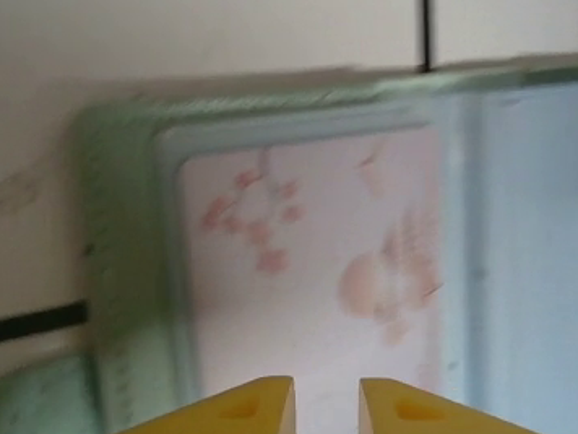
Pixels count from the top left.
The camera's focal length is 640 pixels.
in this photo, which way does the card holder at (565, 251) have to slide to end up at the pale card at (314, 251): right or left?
left
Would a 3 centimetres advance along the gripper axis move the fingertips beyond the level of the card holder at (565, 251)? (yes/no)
No.
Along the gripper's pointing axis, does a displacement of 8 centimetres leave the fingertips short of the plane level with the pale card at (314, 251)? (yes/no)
No.
